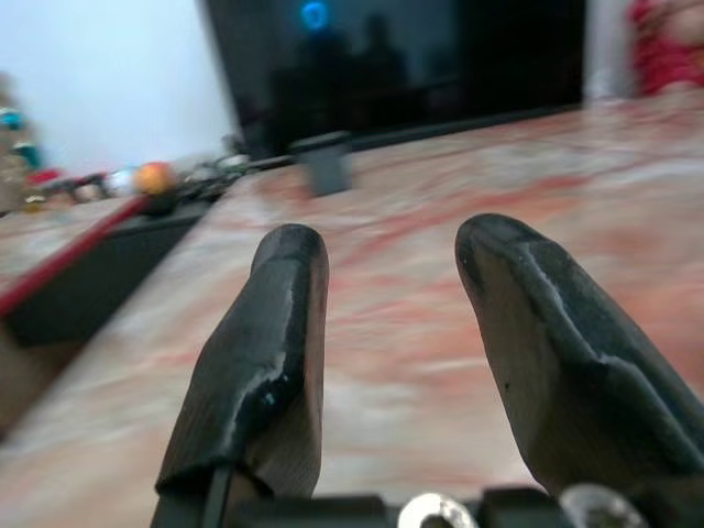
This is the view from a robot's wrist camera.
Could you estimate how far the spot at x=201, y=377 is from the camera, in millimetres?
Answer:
Approximately 67 mm
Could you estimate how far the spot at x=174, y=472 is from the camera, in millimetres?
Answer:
Approximately 61 mm
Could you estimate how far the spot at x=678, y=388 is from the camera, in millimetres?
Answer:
Approximately 63 mm
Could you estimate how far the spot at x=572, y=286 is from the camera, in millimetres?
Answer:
Approximately 66 mm
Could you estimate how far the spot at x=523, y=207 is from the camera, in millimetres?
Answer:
Approximately 447 mm
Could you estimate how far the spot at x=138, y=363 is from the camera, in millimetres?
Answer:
Approximately 326 mm
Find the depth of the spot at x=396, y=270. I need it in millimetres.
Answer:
Approximately 377 mm
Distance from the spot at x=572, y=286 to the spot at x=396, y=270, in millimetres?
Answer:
Approximately 312 mm
